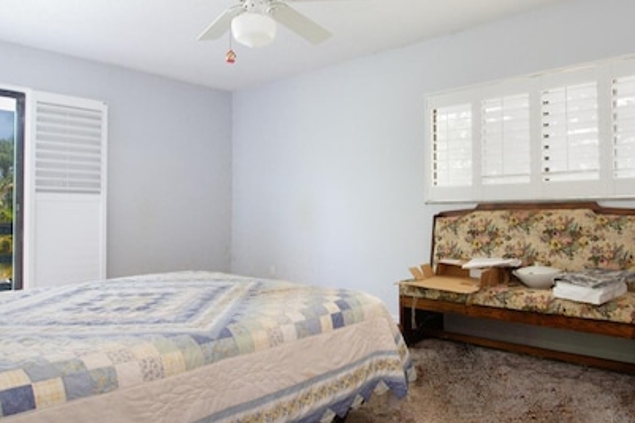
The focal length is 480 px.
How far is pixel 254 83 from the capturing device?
525 centimetres

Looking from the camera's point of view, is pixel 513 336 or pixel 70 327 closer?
pixel 70 327

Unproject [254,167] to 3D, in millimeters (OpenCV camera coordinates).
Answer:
(-695, -499, 5394)

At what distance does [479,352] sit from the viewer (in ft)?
10.4

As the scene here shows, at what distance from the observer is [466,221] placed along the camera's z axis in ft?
11.3

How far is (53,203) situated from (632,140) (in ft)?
14.6

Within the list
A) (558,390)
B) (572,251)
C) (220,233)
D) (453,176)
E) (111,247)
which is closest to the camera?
(558,390)

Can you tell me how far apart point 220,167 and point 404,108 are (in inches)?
94.7

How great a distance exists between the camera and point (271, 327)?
167 centimetres

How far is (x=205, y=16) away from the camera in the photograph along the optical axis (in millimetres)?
3488

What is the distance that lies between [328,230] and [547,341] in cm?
218

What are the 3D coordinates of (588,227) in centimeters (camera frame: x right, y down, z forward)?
(172, 10, 290)

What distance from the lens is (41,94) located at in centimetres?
419

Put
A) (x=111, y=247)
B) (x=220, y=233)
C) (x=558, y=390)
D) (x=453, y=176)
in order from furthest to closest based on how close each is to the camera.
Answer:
(x=220, y=233)
(x=111, y=247)
(x=453, y=176)
(x=558, y=390)

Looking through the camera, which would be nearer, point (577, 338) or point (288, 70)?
point (577, 338)

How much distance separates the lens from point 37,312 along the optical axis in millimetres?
1808

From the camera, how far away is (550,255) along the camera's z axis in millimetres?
2998

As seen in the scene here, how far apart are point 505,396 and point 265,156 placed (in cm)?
361

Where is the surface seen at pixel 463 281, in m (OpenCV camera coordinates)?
(0.95, 0.45, 3.01)

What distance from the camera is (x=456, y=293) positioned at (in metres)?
2.82

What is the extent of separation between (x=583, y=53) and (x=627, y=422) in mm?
2270

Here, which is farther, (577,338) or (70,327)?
(577,338)

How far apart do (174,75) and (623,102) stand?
4037 mm
